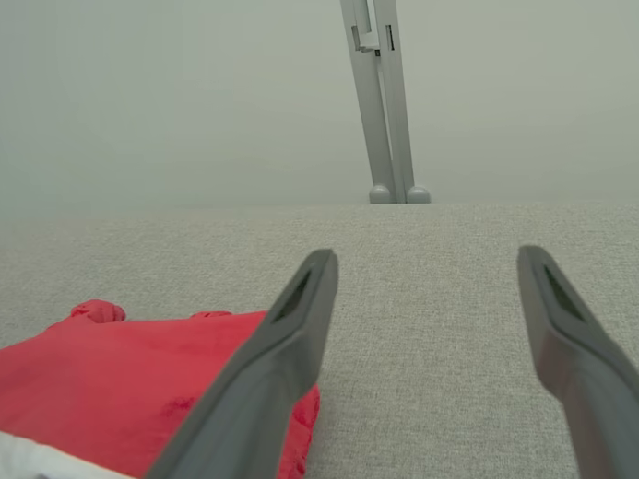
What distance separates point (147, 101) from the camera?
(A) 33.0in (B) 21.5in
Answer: (A) 33.0in
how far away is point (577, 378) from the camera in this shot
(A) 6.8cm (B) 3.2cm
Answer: (A) 6.8cm
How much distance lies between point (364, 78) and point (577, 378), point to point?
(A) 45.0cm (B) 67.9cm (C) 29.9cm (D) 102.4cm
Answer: (B) 67.9cm
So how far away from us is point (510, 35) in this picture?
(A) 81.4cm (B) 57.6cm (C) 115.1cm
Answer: (B) 57.6cm
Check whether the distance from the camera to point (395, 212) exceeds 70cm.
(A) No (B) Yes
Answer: (A) No
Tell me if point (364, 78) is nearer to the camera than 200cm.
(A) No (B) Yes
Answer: (B) Yes
